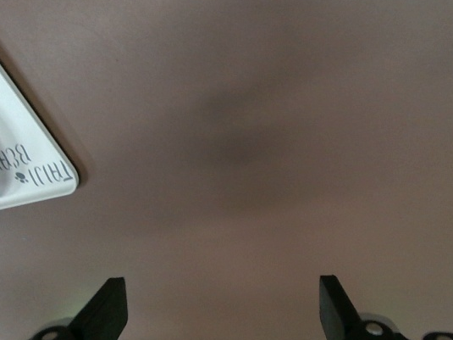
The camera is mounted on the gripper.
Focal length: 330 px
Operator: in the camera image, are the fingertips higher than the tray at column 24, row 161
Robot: no
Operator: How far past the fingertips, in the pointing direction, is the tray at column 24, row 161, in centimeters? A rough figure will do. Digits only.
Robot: 30
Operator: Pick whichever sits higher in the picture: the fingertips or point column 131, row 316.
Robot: the fingertips
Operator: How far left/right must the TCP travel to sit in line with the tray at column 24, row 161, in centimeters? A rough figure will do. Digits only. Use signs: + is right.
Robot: -30
